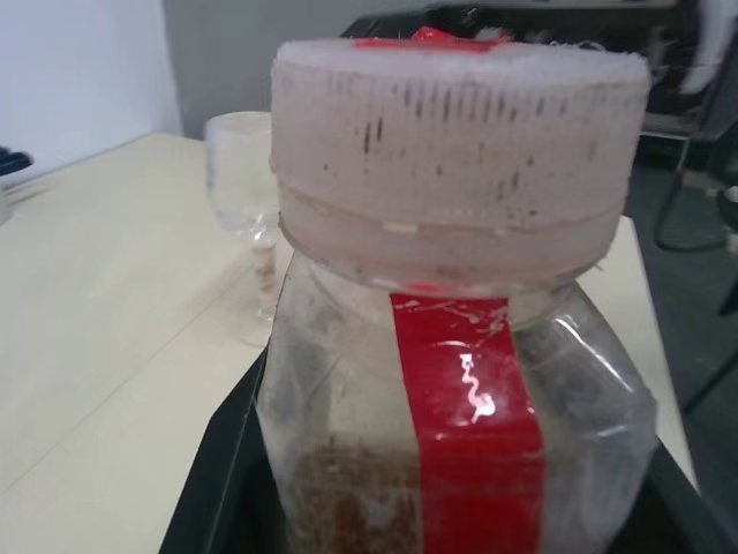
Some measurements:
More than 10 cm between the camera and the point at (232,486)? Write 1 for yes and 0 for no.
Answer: 0
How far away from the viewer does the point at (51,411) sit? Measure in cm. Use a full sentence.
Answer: The z-distance from the camera to the point at (51,411) is 30.8 cm.
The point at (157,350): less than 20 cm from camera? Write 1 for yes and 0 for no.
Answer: 0
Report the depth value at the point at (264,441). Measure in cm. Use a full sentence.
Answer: The camera depth at the point at (264,441) is 6.2 cm.
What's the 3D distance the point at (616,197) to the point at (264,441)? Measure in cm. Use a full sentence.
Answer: In the real scene, the point at (616,197) and the point at (264,441) are separated by 6.1 cm, point to point.
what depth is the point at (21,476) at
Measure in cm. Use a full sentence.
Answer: Relative to the camera, the point at (21,476) sits at a depth of 26.9 cm.
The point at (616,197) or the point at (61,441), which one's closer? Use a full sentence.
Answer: Depth-wise, of the point at (61,441) and the point at (616,197), the nearer is the point at (616,197).
